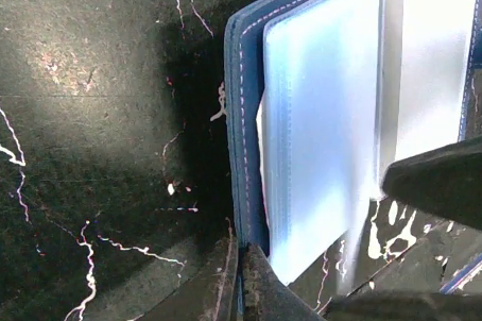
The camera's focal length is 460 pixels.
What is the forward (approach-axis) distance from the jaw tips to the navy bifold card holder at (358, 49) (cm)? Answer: About 5.3 centimeters.
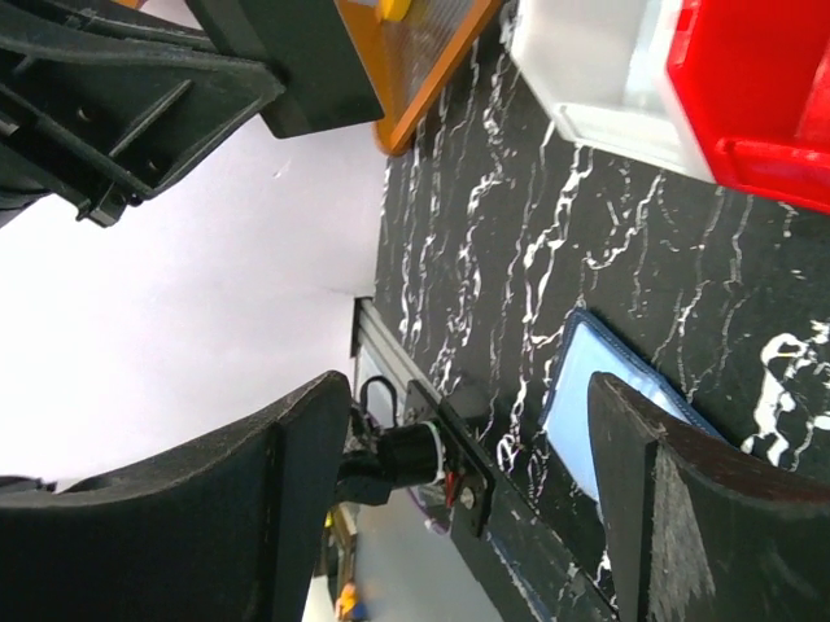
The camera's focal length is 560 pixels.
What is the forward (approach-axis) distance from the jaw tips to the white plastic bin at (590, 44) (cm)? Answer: About 23.5 centimeters.
